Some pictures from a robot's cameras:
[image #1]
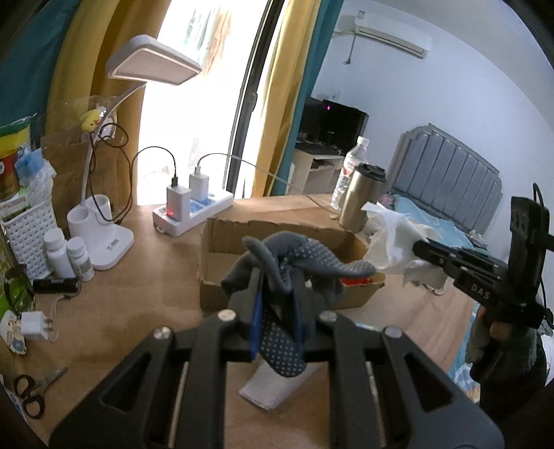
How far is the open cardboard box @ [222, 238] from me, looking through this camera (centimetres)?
about 32.9 centimetres
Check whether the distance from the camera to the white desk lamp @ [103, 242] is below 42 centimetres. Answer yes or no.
yes
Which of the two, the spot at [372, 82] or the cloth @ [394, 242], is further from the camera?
the spot at [372, 82]
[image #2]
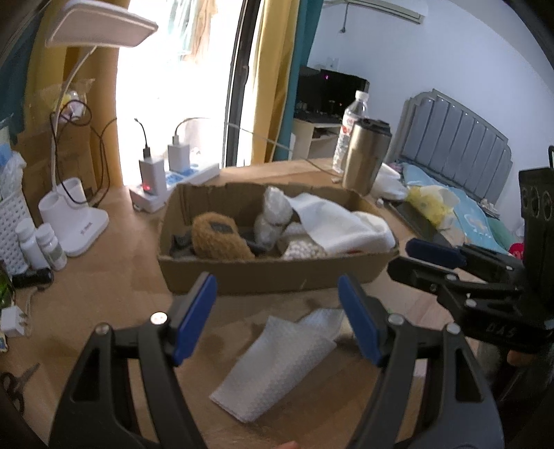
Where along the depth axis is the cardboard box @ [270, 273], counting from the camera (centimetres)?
about 19.1 centimetres
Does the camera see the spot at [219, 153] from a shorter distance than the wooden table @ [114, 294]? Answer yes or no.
no
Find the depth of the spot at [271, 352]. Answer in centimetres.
about 15.6 centimetres
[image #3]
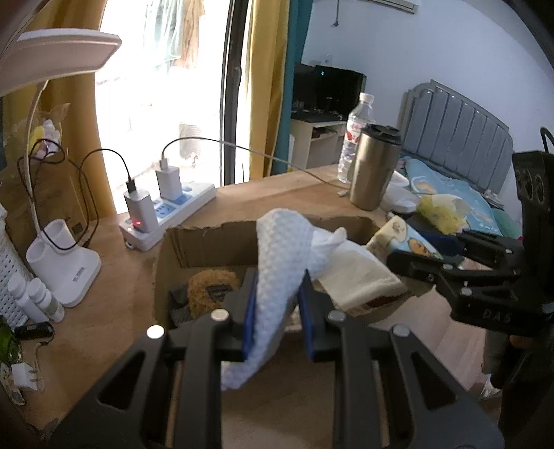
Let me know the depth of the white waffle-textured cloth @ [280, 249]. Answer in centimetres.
about 10.5 centimetres
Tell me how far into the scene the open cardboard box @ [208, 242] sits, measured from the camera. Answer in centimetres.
about 23.8 centimetres
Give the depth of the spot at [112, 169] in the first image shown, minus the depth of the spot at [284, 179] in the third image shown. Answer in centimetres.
-18.2 centimetres
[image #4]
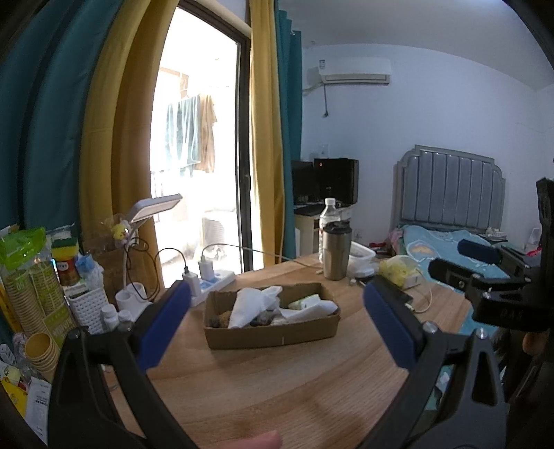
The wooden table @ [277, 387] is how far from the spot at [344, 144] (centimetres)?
about 232.3 centimetres
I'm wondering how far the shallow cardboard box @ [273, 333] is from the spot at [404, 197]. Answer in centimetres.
about 218.9 centimetres
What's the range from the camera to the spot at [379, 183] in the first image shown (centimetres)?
about 44.4 centimetres
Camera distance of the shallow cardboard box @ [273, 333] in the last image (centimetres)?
about 34.9 centimetres
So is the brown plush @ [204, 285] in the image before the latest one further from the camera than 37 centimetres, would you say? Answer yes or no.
no
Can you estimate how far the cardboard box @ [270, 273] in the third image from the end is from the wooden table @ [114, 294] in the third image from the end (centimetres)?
about 18.3 centimetres
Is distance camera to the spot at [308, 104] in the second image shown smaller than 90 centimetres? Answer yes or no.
no
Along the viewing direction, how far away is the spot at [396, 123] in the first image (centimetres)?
about 175.8 centimetres
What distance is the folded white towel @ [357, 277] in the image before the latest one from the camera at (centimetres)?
about 18.9 centimetres
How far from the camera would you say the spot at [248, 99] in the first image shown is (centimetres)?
about 109.9 centimetres
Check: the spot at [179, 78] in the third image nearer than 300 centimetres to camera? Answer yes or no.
yes
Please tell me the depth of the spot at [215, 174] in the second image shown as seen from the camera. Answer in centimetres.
about 43.0 centimetres
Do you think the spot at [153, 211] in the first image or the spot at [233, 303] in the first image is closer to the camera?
the spot at [233, 303] in the first image
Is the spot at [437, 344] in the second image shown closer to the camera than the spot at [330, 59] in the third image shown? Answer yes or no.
yes
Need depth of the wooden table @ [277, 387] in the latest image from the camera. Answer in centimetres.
about 27.1 centimetres
